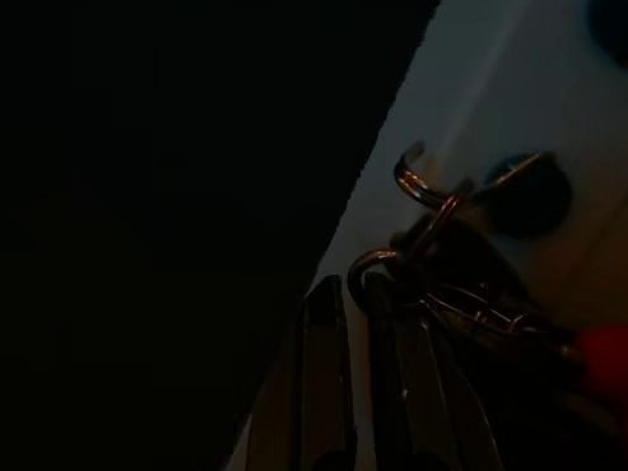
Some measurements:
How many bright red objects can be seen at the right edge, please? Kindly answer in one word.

One

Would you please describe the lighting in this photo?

The photo is very dark and dimly lit, so many details are hard to make out.

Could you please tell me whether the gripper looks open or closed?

The gripper looks nearly closed, with only a narrow gap between its jaws.

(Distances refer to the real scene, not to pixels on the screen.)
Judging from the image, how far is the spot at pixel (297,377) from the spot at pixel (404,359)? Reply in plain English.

Roughly 17 millimetres in a straight line.

